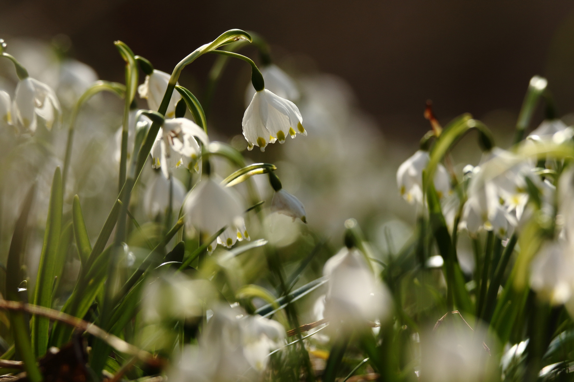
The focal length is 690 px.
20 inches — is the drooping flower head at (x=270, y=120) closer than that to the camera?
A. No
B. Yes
B. Yes

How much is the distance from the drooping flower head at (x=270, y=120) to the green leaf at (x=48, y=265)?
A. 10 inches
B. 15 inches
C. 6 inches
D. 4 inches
D. 4 inches

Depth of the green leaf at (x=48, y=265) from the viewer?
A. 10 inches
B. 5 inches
A. 10 inches

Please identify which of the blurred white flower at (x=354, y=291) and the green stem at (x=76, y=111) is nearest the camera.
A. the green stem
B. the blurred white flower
B. the blurred white flower

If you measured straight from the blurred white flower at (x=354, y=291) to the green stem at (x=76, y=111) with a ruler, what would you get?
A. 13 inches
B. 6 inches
B. 6 inches

